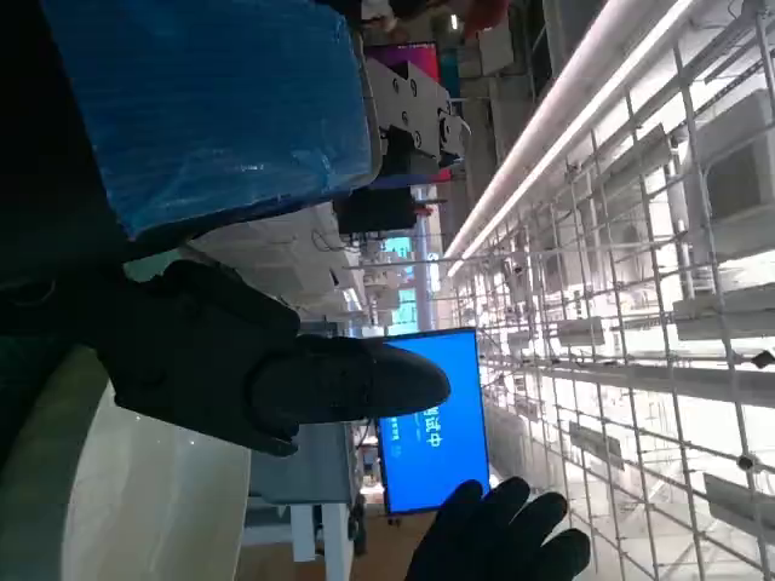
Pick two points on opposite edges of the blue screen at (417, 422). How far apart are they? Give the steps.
Physical size ≈ 31.5 cm
Endpoints: (378, 426), (483, 417)
Apparent size = √((483 − 378)² + (426 − 417)²) = 105 px
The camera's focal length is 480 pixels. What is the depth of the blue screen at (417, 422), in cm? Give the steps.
Distance from the camera = focal length × physical size / apparent size = 480 × 31.5 / 105 = 144.0 cm
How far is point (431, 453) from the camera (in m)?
1.407
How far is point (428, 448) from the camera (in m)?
1.408
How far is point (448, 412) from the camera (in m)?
1.420
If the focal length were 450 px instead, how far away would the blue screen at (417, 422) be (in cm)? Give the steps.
Distance from the camera = focal length × physical size / apparent size = 450 × 31.5 / 105 = 135.0 cm
